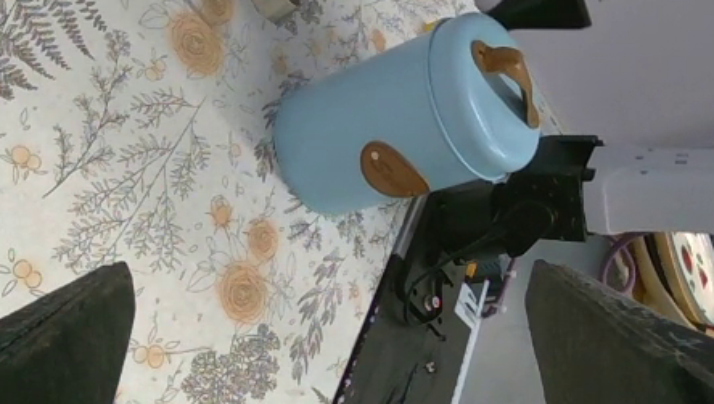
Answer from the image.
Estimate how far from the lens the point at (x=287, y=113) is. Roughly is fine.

~0.50 m.

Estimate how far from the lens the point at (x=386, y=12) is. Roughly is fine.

~0.66 m.

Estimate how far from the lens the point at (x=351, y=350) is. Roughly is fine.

~0.53 m.

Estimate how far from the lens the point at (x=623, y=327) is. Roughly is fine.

~0.10 m.

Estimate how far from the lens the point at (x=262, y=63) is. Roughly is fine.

~0.52 m.

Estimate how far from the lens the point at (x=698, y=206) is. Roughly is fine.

~0.50 m.

